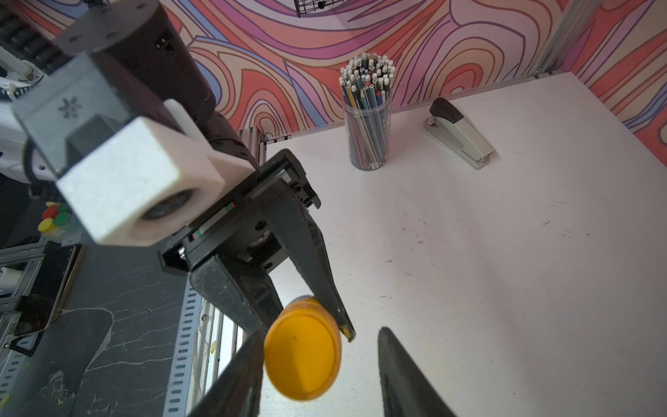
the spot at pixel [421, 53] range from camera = 52.4 centimetres
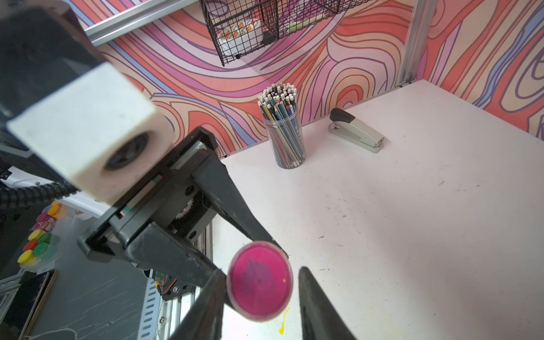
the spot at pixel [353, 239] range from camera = 36.3 centimetres
